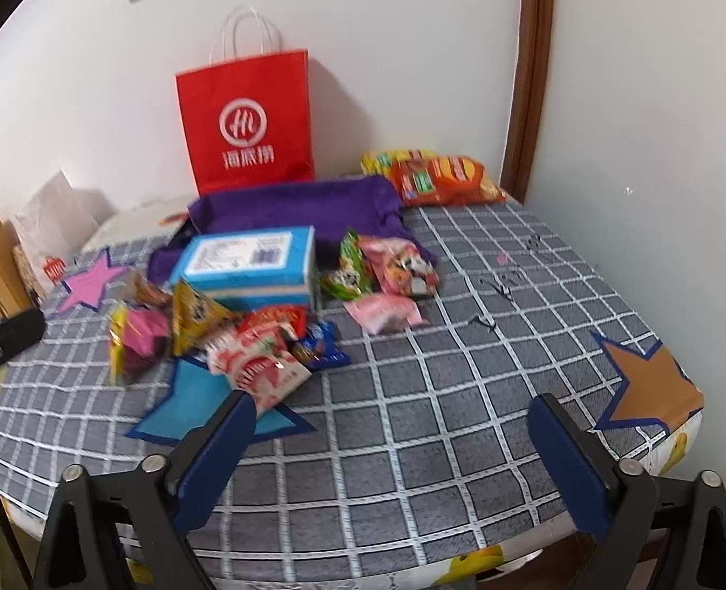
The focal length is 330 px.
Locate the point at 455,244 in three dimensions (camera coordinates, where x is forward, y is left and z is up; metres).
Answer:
(0.448, -0.128, 0.071)

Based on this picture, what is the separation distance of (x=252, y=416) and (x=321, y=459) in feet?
0.457

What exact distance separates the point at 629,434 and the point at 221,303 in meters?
0.416

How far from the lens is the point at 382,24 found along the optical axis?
19.54 inches

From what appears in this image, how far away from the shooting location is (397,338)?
314 millimetres

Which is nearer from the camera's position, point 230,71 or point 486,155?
point 230,71

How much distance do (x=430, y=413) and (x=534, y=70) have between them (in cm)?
73.5

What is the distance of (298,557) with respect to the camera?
0.526ft

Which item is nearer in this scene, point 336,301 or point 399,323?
point 399,323

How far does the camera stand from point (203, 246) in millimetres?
350

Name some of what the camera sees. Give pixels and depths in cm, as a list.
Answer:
- blue box [248, 265]: 31.9 cm
- strawberry pack [259, 364]: 26.4 cm
- grey checked tablecloth [440, 418]: 24.4 cm

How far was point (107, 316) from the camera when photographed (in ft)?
1.133

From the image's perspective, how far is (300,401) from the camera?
10.09 inches

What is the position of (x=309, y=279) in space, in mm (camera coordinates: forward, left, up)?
(329, 54, 16)

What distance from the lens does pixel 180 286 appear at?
0.878ft

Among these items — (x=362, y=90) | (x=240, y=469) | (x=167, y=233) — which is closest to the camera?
(x=240, y=469)

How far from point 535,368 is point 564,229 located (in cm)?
48.1

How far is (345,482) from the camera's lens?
20.6 centimetres
